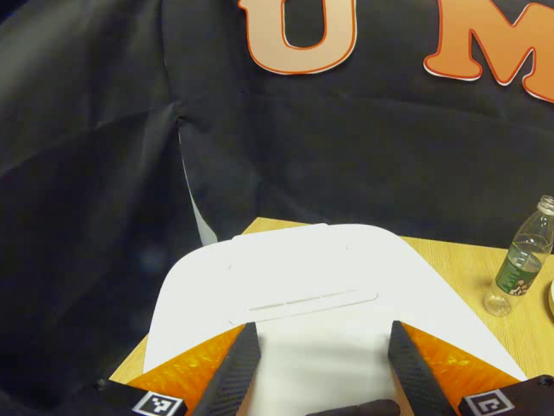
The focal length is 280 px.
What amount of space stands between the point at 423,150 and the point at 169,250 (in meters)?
0.779

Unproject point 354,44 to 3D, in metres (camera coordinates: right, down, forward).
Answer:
(0.139, -0.382, 0.448)

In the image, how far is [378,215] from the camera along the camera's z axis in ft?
1.976

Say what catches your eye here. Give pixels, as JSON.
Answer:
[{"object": "white rice cooker", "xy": [318, 293]}]

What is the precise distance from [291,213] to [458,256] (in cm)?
44.6

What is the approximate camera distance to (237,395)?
100mm

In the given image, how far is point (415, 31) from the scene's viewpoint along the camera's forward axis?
372 millimetres

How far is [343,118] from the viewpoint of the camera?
1.765 feet

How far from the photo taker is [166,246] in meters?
0.813

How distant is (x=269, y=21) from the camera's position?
1.667 ft

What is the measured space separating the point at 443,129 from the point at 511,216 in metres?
0.269

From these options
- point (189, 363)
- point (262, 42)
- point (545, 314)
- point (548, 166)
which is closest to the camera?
point (189, 363)

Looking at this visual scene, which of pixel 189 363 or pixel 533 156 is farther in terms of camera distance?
pixel 533 156

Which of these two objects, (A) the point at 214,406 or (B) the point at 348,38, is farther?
(B) the point at 348,38

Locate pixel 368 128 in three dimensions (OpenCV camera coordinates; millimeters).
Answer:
(182, -189, 519)

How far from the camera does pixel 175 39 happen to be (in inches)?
24.75

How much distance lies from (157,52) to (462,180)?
35.54 inches

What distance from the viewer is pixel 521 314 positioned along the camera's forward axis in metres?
0.302
